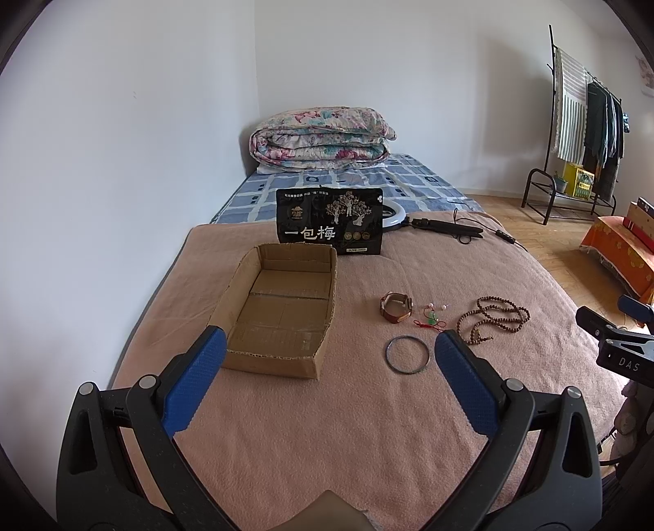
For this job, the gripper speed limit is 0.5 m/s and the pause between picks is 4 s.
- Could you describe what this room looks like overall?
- It is a white-walled room with a bed covered by a pinkish-brown blanket and a blue patterned sheet, with a folded floral quilt at the far end. A cardboard box, a black bag and several small accessories are laid out on the blanket. A clothes rack stands on the wooden floor to the right, and gripper jaws with blue pads show in the foreground.
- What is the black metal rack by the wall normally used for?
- Hanging clothes
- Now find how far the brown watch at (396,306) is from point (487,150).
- Approx. 193.6 cm.
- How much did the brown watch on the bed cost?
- Can't tell from the photo
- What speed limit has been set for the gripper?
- 0.5 m/s
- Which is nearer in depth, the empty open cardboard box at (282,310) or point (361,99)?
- The empty open cardboard box at (282,310).
